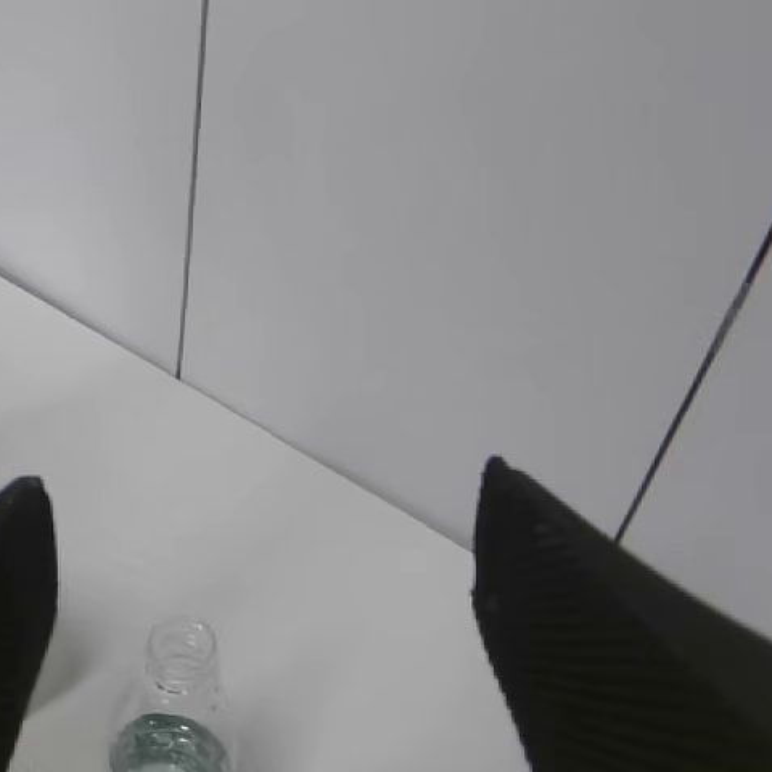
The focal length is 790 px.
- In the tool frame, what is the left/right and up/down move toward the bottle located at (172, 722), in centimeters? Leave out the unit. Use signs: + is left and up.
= (3.9, -21.4)
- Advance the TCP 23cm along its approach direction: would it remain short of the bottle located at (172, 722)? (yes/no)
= no
